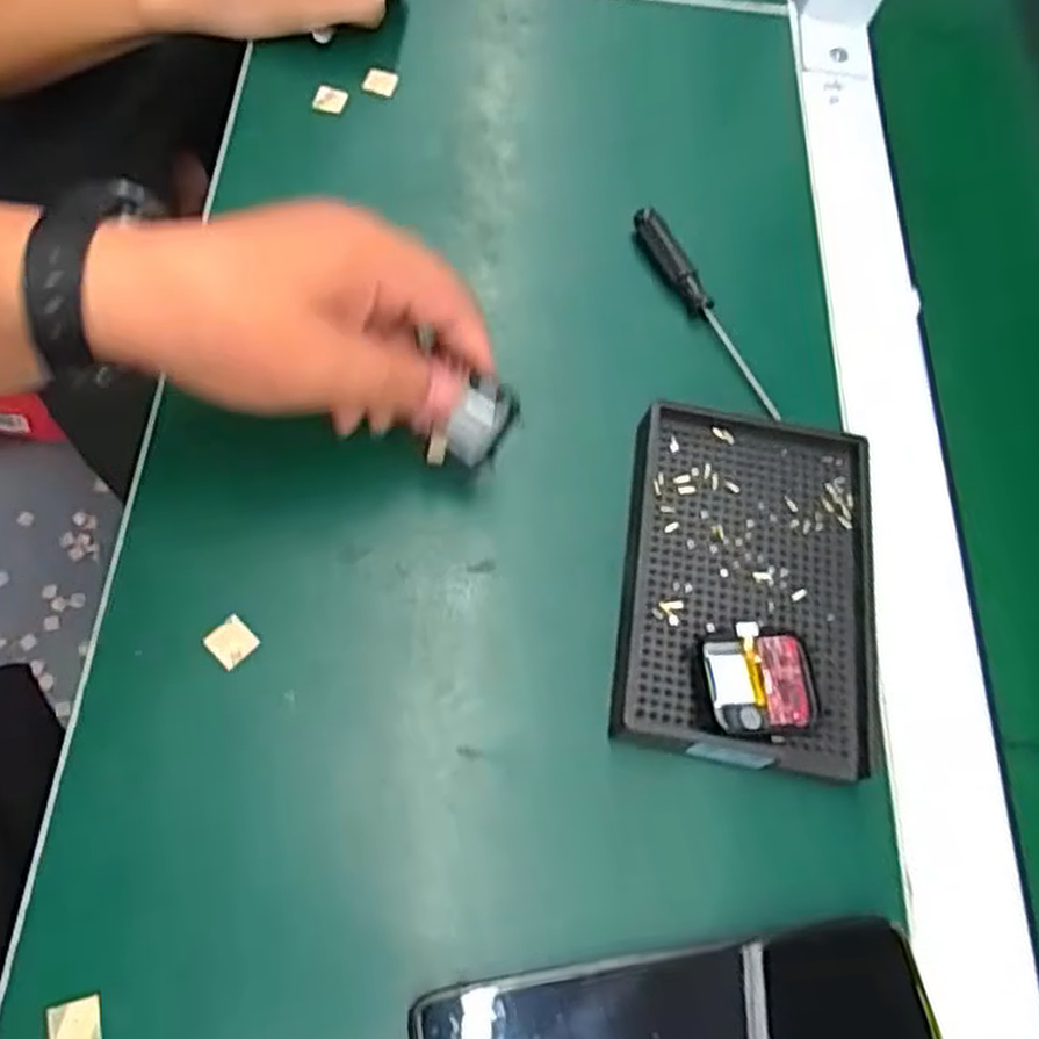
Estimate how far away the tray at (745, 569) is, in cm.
35.6
